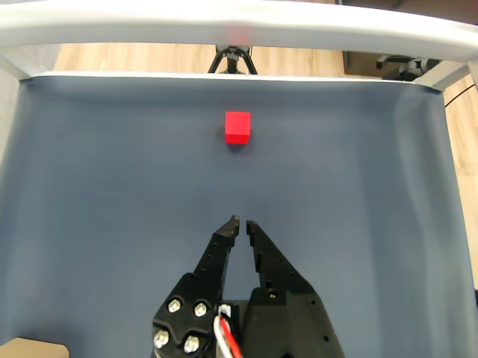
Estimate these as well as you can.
Give your best guess for how wide the cube is. Answer in a sentence. -> A gripper closing on the cube needs an opening of about 1.2 in.
How far away from the viewer does the cube sit? Answer in a sentence. -> The distance from the camera to the cube is 8.7 in.
